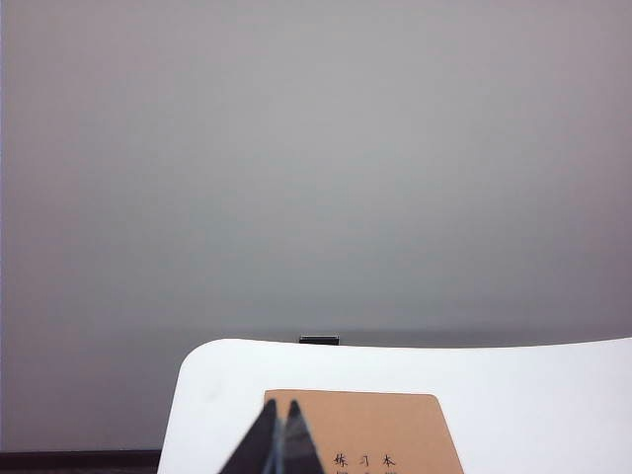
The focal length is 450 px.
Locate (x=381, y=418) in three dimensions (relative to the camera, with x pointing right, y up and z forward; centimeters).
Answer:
(5.6, -17.5, 43.8)

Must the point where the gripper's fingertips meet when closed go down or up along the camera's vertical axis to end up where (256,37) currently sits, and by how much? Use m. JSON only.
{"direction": "up", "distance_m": 0.335}

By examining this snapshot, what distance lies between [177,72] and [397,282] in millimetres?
552

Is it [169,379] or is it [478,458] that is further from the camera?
[169,379]

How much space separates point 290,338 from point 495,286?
44.1 cm

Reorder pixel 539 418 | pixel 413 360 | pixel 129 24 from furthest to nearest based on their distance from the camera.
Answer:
pixel 129 24 > pixel 413 360 > pixel 539 418

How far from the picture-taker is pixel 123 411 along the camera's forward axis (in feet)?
3.254

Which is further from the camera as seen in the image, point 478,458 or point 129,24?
point 129,24

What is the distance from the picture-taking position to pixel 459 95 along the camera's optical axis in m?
0.742

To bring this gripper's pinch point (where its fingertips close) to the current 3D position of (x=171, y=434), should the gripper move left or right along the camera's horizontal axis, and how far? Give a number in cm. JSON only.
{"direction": "left", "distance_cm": 12.7}

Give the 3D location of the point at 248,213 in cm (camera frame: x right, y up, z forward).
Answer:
(-13.6, 4.3, 79.8)

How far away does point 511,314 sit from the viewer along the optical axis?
3.204 feet

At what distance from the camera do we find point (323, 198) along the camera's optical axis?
801 mm

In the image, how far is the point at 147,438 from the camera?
104.0 centimetres

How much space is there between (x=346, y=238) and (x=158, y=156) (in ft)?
1.171

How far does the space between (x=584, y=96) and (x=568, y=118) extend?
1.67 inches

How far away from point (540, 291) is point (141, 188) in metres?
0.816

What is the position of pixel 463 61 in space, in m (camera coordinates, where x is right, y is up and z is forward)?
(0.221, 0.281, 0.717)

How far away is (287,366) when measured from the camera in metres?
0.492

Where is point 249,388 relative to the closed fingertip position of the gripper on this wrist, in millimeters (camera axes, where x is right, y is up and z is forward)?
(-67, -116, 363)

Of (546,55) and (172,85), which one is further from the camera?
(546,55)

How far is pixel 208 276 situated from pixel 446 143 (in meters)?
0.498

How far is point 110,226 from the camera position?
780 mm

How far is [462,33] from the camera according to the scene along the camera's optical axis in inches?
27.42

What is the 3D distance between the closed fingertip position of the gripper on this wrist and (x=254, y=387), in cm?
38.8

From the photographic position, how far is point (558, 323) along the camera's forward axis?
3.295ft

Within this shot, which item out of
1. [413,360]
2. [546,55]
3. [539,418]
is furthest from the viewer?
[546,55]
